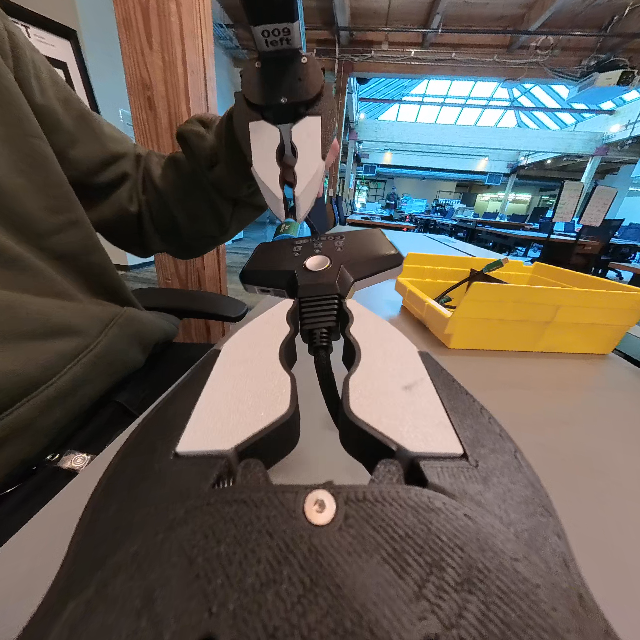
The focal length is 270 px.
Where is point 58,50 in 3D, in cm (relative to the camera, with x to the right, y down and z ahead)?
(-60.8, -62.5, 62.3)

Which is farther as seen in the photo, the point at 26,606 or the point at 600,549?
the point at 600,549

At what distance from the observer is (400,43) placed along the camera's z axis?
4.204 meters

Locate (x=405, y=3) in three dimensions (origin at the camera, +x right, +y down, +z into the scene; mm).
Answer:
(1162, -4295, 3648)

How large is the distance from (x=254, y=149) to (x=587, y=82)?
19.609 ft

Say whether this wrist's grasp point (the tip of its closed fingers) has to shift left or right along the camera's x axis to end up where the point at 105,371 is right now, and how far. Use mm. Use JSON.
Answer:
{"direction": "left", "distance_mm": 188}

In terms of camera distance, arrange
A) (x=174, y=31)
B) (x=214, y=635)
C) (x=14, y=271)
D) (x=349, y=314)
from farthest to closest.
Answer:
(x=174, y=31)
(x=14, y=271)
(x=349, y=314)
(x=214, y=635)

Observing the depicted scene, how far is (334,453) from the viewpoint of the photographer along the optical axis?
8.13 inches

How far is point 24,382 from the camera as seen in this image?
0.578ft

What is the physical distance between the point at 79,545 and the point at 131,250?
44.1 cm

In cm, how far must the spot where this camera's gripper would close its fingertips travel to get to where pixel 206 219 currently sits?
29.0

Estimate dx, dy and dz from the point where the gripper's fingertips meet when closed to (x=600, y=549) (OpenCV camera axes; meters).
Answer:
(0.168, 0.145, 0.016)

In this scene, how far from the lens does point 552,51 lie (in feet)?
12.932

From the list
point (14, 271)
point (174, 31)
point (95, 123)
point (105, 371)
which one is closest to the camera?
point (14, 271)

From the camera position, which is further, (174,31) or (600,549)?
(174,31)

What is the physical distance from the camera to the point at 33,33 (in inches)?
22.82

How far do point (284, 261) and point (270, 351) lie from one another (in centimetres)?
8.6

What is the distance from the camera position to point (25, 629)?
0.040m

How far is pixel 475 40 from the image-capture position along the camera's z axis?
158.96 inches

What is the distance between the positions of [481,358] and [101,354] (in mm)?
431

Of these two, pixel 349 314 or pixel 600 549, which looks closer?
pixel 349 314

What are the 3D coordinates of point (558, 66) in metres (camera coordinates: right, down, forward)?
(3.587, -3.813, 4.039)

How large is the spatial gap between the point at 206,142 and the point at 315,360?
1.022 feet

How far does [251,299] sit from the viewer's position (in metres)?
2.485

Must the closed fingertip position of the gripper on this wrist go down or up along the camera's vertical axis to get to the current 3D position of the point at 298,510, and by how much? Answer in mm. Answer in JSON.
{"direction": "down", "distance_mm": 43}

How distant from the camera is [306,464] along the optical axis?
196 millimetres

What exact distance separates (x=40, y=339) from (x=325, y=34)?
19.802 feet
